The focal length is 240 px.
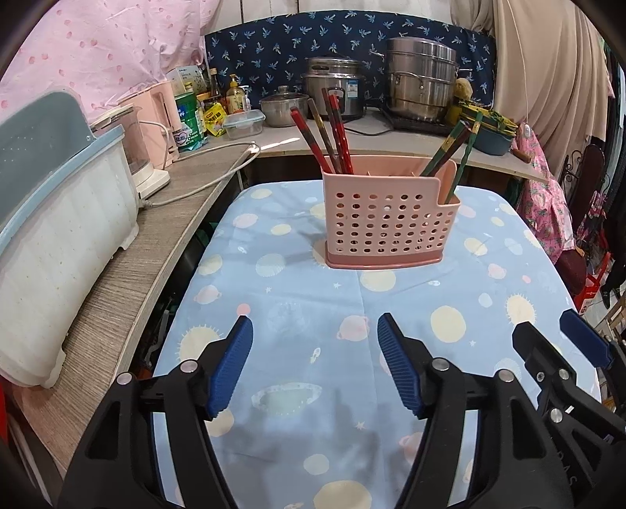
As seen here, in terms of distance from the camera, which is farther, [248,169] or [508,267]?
[248,169]

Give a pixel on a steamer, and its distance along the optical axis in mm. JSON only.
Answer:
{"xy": [420, 86], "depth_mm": 608}

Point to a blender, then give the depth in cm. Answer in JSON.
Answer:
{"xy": [137, 156], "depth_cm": 45.6}

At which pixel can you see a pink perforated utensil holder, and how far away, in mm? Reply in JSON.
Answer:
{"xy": [387, 219], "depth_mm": 284}

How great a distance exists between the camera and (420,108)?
0.68 meters

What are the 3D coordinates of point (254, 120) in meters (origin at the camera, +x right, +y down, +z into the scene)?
(-0.197, -0.443, 0.695)

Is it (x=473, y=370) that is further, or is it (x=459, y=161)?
(x=459, y=161)

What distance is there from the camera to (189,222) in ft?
1.14

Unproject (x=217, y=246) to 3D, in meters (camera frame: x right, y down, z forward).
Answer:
(-0.168, -0.012, 0.396)

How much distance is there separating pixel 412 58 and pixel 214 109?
76.8 cm

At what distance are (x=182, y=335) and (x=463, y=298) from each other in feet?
1.28

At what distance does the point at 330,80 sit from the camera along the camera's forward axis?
2.322 ft

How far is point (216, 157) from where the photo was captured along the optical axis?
55.1 centimetres

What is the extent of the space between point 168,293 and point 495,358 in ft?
2.05

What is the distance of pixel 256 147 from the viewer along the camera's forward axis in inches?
24.95

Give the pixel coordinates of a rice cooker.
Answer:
(332,89)

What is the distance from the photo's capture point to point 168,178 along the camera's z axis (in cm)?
45.4

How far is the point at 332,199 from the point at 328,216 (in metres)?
0.03

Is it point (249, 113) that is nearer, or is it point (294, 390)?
point (294, 390)

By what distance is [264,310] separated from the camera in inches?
11.90

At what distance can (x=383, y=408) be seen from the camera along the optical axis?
0.20m
